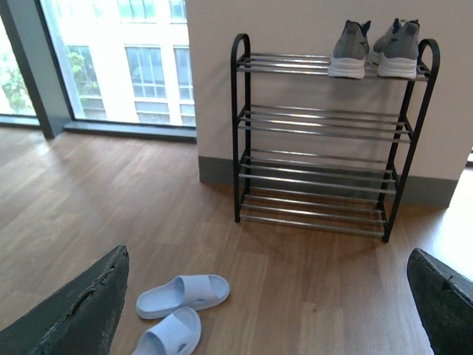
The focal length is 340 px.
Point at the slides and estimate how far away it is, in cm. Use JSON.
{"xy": [182, 296], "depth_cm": 82.1}
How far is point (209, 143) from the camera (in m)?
1.256
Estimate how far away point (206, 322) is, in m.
0.801
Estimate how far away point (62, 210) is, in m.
1.176
